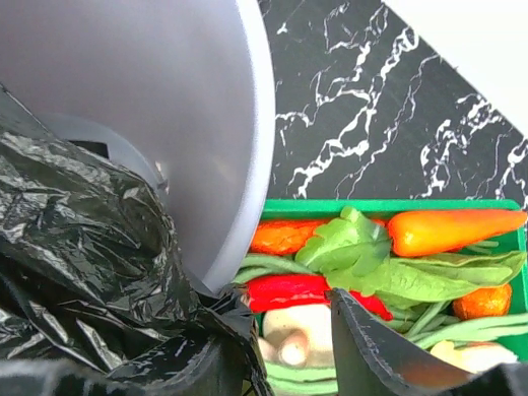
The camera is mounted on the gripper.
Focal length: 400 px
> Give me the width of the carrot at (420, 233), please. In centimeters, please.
3.9 cm, roughly.
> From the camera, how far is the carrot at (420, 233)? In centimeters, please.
Looks like 38.5 cm.
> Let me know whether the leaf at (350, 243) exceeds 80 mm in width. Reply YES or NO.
NO
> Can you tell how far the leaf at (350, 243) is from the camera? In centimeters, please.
It's about 38.2 cm away.
